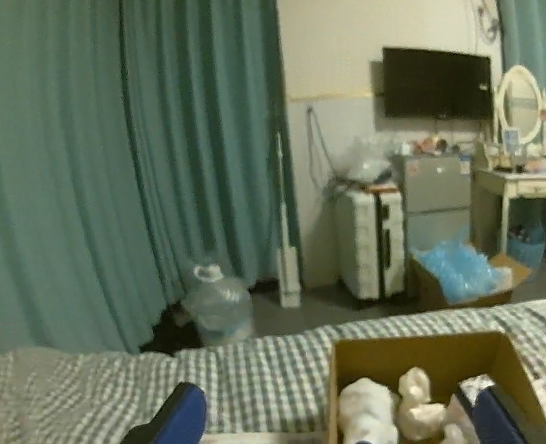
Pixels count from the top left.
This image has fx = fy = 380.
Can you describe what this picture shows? It shows a bedroom seen from over a checked bed with an open cardboard box on it, with curtains, a suitcase, a small fridge and a wall-mounted TV beyond.
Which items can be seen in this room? Curtains, TV, suitcase, small fridge, mirror, dressing table, plastic water jug, cardboard boxes, checked bedding
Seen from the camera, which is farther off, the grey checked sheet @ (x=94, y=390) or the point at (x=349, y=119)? point at (x=349, y=119)
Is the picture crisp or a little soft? The picture is a little soft and grainy, with fine details blurred.
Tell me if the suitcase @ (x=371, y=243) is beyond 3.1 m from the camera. No
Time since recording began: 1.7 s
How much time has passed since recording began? 1.7 s have passed since recording began.
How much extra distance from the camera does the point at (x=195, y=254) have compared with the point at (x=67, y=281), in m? 1.06
